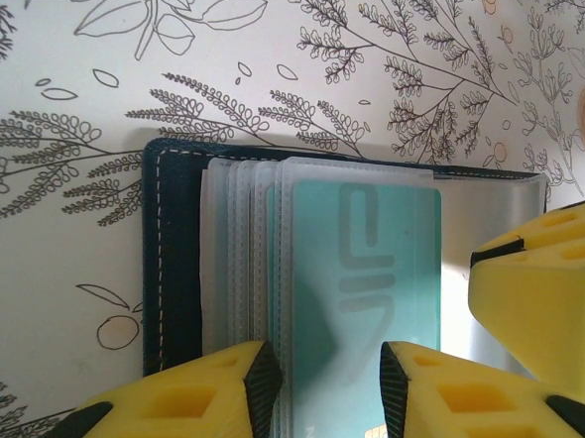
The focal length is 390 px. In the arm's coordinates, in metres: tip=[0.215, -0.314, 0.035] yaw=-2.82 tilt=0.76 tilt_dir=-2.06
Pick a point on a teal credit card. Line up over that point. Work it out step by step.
Teal credit card: pixel (367, 239)
Where the gripper would land: (315, 353)
Offset right in the image ≈ 0.017 m
Offset up in the image ≈ 0.029 m
Image right, in the arm's axes = (cos(yaw), sin(yaw)) = (cos(-2.82), sin(-2.82)) = (-0.949, -0.316)
Image up, in the arm's axes = (-sin(yaw), cos(yaw)) = (0.316, -0.949)
Move = offset right · image right + offset up · image up = 0.017 · (-0.949, -0.316) + 0.029 · (0.316, -0.949) = (-0.007, -0.033) m
Goal = tip + move = (0.215, -0.314) + (-0.007, -0.033) = (0.208, -0.347) m
Distance to move = √((-0.007)² + (-0.033)²) = 0.034 m
Lined up before moving (within 0.02 m)? 0.034 ≥ 0.02, so no
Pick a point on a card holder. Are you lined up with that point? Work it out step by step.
Card holder: pixel (175, 163)
Where the gripper would land: (315, 353)
Offset right in the image ≈ -0.031 m
Offset up in the image ≈ 0.048 m
Image right, in the arm's axes = (cos(yaw), sin(yaw)) = (cos(-2.82), sin(-2.82)) = (-0.949, -0.316)
Image up, in the arm's axes = (-sin(yaw), cos(yaw)) = (0.316, -0.949)
Move = offset right · image right + offset up · image up = -0.031 · (-0.949, -0.316) + 0.048 · (0.316, -0.949) = (0.045, -0.036) m
Goal = tip + move = (0.215, -0.314) + (0.045, -0.036) = (0.260, -0.350) m
Distance to move = √(0.045² + (-0.036)²) = 0.058 m
Lined up (within 0.02 m)? 0.058 ≥ 0.02, so no
